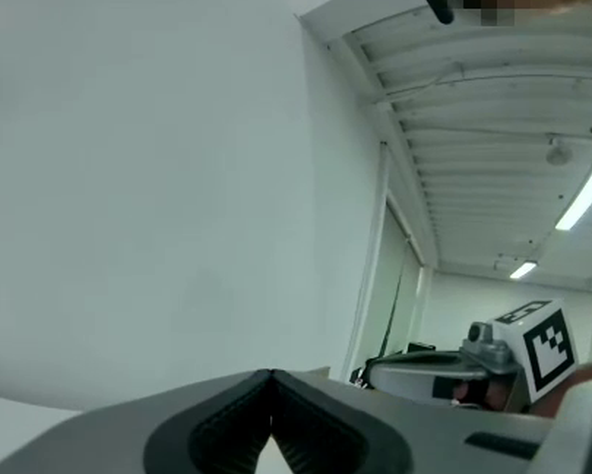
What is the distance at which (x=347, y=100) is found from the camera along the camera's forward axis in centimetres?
123.5

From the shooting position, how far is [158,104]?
45.0cm

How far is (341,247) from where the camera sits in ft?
3.841

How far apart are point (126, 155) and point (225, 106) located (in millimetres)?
334

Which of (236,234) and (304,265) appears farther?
(304,265)

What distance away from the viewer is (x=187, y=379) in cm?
49.8

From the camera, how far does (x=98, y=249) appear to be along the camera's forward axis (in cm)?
35.8

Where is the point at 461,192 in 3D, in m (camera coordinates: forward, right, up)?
(2.254, 1.882, 0.543)

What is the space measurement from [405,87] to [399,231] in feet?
5.912

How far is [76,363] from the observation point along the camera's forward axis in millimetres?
290

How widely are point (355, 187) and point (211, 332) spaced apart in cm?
110.8

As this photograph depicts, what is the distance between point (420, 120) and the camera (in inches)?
63.06

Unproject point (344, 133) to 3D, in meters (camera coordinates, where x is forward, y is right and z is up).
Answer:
(1.192, 0.273, 0.576)

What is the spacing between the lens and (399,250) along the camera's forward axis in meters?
2.798

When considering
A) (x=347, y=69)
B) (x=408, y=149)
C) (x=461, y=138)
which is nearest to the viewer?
(x=347, y=69)

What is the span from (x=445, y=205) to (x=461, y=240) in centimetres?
119.7

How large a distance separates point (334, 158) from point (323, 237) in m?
0.409

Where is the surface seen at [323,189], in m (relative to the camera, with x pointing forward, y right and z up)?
(1.022, 0.129, 0.220)

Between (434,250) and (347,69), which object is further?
(434,250)

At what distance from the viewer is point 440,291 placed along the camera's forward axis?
420.0 centimetres

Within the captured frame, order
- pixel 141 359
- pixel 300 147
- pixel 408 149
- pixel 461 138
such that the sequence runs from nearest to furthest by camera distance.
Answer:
1. pixel 141 359
2. pixel 300 147
3. pixel 461 138
4. pixel 408 149

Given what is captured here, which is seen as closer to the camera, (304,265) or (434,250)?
(304,265)

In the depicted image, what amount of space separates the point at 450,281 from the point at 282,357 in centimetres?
479.0
